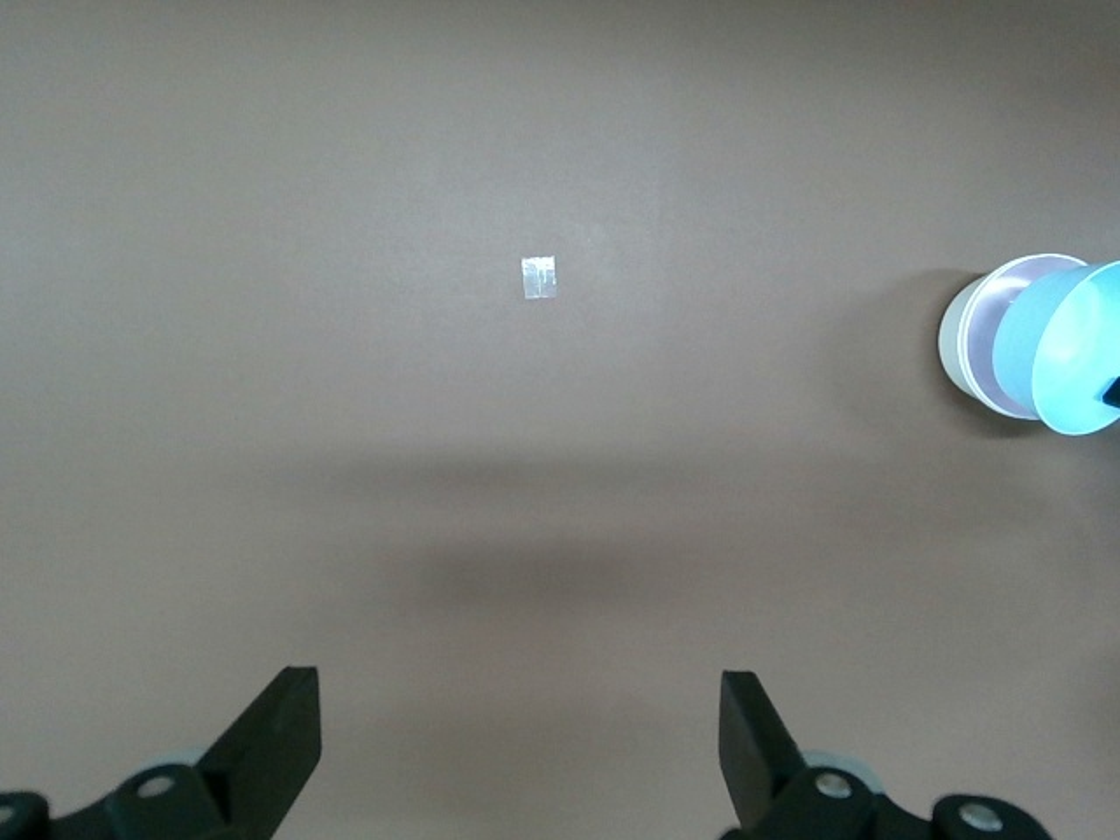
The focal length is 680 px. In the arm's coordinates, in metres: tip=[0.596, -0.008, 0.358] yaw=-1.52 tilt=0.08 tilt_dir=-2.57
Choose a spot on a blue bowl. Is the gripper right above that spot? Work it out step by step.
Blue bowl: at (1056, 349)
Where the gripper would land: (533, 435)
Offset right in the picture: about 0.335 m
Offset up in the picture: about 0.063 m
Picture right, in the arm's axes = (cos(yaw), sin(yaw)) = (cos(-1.52), sin(-1.52)) = (0.051, -0.999)
Picture up, in the arm's axes = (-sin(yaw), cos(yaw)) = (0.999, 0.051)
Move = offset right * picture right + offset up * picture up = 0.335 * (0.051, -0.999) + 0.063 * (0.999, 0.051) = (0.080, -0.331) m
Target = tip + move = (0.596, -0.008) + (0.080, -0.331) = (0.676, -0.339) m
Length of the move = sqrt(0.080^2 + (-0.331)^2) = 0.341 m
Lined up (within 0.02 m)? 0.341 >= 0.02, so no
